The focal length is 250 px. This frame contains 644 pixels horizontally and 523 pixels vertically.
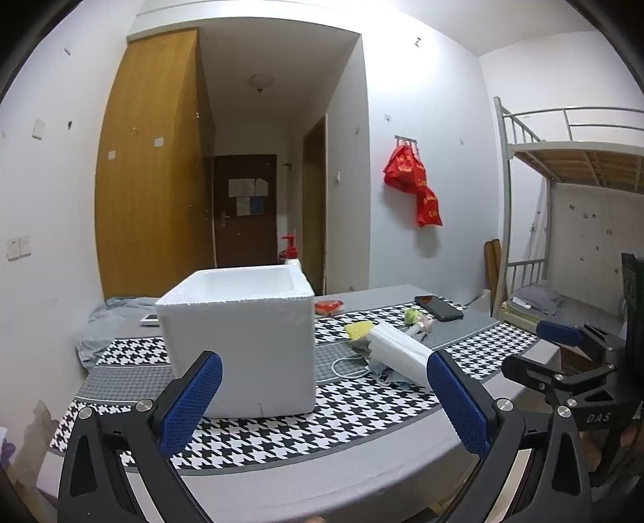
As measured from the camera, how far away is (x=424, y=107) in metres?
1.511

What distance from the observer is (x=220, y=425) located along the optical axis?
0.829 ft

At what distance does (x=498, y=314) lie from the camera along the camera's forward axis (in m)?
1.330

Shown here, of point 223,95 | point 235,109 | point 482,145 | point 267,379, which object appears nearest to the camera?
point 267,379

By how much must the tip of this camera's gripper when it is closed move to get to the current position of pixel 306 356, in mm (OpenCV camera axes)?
(-19, 50, 135)

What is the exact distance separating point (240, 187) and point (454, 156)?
314.2 centimetres

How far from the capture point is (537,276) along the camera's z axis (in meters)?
1.578

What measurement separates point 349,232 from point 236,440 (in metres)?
1.785

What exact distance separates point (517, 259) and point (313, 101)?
2804 mm

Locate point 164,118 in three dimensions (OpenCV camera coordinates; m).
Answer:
(-1.003, -1.018, 1.061)

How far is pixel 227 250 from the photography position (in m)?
3.797

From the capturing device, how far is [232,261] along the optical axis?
3865mm

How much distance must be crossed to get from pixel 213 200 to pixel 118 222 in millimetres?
2609

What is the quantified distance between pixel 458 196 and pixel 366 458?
2139mm

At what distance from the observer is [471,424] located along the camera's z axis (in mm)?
65

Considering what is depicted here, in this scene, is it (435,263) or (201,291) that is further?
(435,263)

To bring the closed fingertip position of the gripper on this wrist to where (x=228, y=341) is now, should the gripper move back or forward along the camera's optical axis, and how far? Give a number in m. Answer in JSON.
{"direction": "forward", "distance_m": 0.111}

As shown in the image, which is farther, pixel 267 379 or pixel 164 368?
pixel 164 368

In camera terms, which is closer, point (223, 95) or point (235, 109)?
point (223, 95)

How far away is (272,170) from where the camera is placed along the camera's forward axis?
12.235 feet

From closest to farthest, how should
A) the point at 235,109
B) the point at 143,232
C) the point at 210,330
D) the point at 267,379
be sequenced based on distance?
the point at 210,330
the point at 267,379
the point at 143,232
the point at 235,109

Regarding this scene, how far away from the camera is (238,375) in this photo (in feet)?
0.833

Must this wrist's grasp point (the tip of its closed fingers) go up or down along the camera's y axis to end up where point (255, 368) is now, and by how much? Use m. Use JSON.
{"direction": "down", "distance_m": 0.063}

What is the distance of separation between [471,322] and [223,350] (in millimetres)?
559

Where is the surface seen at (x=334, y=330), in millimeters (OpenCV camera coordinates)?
(23, 111, 532)

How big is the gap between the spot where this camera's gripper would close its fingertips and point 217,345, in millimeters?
161

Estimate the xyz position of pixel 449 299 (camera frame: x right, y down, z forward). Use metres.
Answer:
(1.118, 0.170, 2.008)
